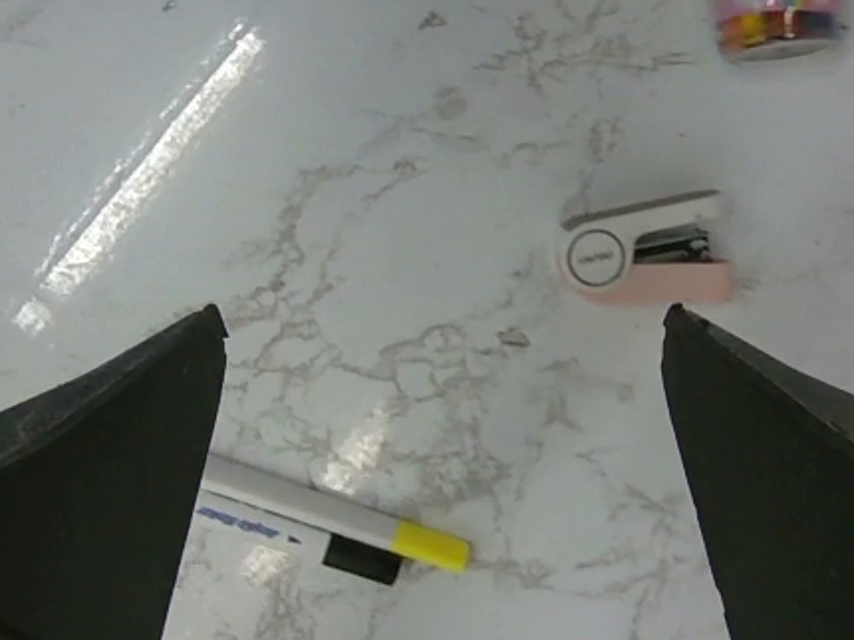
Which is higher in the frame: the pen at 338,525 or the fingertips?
The fingertips
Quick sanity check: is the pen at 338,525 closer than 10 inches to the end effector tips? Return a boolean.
True
